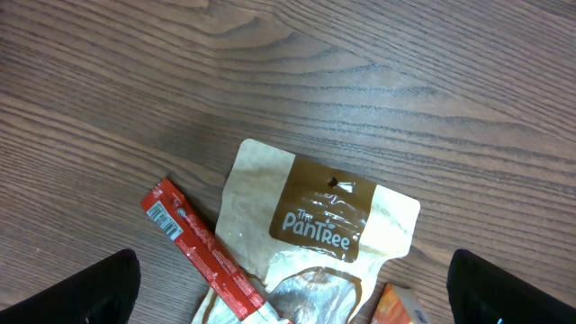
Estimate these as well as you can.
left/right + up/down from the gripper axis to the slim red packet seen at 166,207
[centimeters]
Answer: 9.7cm to the left; 6.2cm down
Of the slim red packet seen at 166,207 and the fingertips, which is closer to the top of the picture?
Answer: the slim red packet seen at 166,207
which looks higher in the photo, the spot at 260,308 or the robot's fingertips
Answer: the robot's fingertips
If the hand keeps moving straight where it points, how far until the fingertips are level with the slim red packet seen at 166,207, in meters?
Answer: 0.122m
